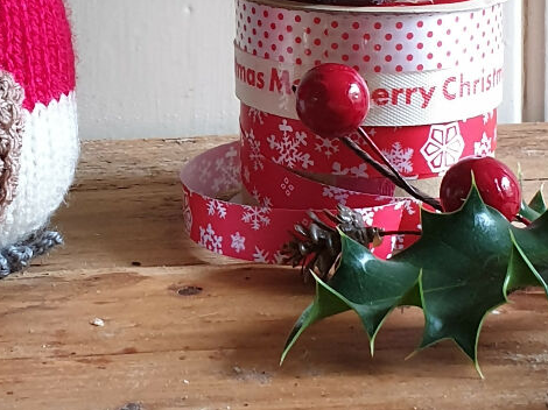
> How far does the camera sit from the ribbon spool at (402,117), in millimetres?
511
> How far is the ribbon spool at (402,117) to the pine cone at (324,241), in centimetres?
5.8
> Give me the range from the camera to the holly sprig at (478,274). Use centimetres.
45.0
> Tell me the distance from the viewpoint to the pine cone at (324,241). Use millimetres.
466
